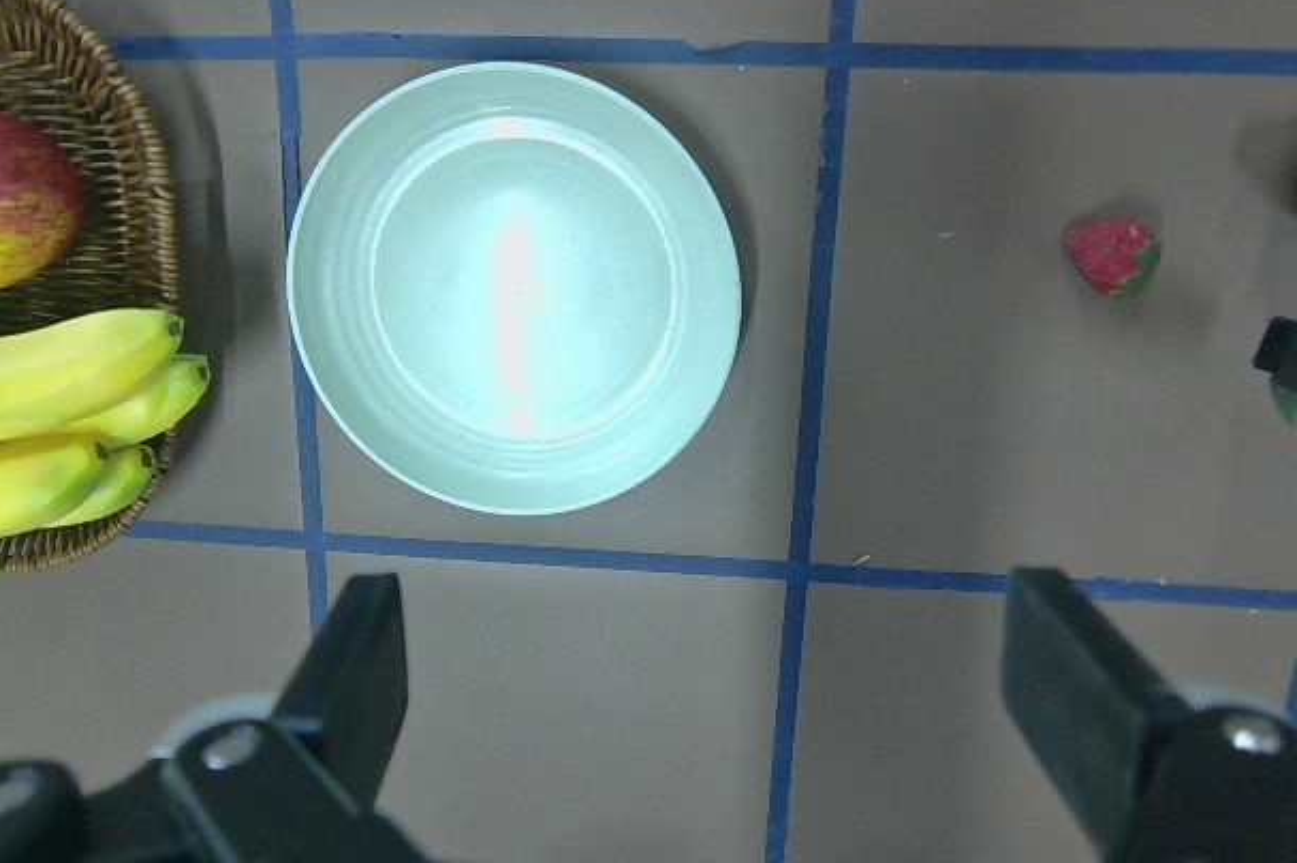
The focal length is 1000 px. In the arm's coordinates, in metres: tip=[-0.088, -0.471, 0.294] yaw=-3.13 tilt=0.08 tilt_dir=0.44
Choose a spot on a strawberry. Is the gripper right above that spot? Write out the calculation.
Strawberry: at (1114, 253)
Spot straight below the gripper: (721, 285)
Gap right in the picture ≈ 0.156 m
Gap up in the picture ≈ 0.014 m
Picture right, in the arm's axes = (cos(yaw), sin(yaw)) = (cos(-3.13), sin(-3.13)) = (-1.000, -0.012)
Picture up, in the arm's axes = (-sin(yaw), cos(yaw)) = (0.012, -1.000)
Move = gap right × picture right + gap up × picture up = 0.156 × (-1.000, -0.012) + 0.014 × (0.012, -1.000) = (-0.156, -0.016) m
Target = tip + move = (-0.088, -0.471) + (-0.156, -0.016) = (-0.244, -0.487) m
Distance to move = √((-0.156)² + (-0.016)²) = 0.157 m
Lined up (within 0.02 m)? 0.157 ≥ 0.02, so no
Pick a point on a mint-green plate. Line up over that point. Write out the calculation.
Mint-green plate: at (516, 285)
Spot straight below the gripper: (721, 285)
Gap right in the picture ≈ -0.092 m
Gap up in the picture ≈ -0.002 m
Picture right, in the arm's axes = (cos(yaw), sin(yaw)) = (cos(-3.13), sin(-3.13)) = (-1.000, -0.012)
Picture up, in the arm's axes = (-sin(yaw), cos(yaw)) = (0.012, -1.000)
Move = gap right × picture right + gap up × picture up = -0.092 × (-1.000, -0.012) + (-0.002) × (0.012, -1.000) = (0.092, 0.003) m
Target = tip + move = (-0.088, -0.471) + (0.092, 0.003) = (0.004, -0.468) m
Distance to move = √(0.092² + 0.003²) = 0.092 m
Lined up before moving (within 0.02 m)? 0.092 ≥ 0.02, so no
